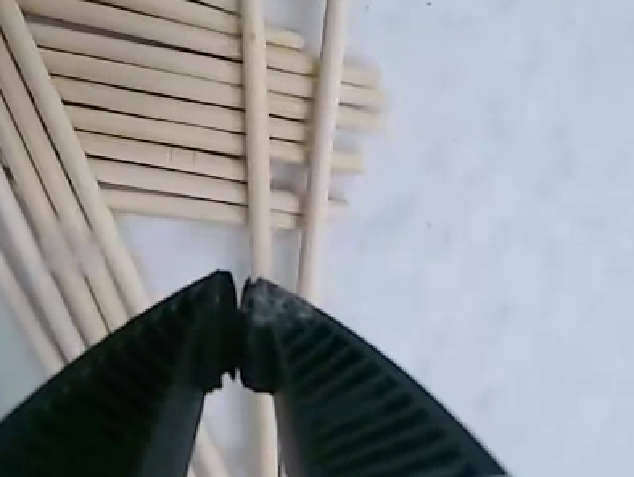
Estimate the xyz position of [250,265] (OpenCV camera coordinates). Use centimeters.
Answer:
(-1.8, 0.7, 19.3)

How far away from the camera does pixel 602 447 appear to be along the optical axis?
220mm

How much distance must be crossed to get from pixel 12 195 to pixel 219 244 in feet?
0.174

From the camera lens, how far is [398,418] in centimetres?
9.7

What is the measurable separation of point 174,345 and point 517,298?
0.402 feet

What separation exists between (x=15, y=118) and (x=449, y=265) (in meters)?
0.119

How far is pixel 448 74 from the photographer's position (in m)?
0.193

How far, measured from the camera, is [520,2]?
0.192m

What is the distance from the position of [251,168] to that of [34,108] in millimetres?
54

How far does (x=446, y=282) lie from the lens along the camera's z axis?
20.3 cm

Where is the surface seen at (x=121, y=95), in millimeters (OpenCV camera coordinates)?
(-47, -34, 171)

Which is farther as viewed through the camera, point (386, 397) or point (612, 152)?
point (612, 152)

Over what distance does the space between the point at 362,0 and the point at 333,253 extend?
6.7cm

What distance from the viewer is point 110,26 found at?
16.7cm

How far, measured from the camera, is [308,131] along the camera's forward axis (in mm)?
185

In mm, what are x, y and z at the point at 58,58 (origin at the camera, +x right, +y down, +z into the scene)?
(-61, -42, 166)

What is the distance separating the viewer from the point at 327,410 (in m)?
0.098

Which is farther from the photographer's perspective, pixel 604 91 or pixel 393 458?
pixel 604 91

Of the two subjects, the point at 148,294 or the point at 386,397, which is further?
the point at 148,294

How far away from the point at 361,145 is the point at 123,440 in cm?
11.7

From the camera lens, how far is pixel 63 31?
164mm
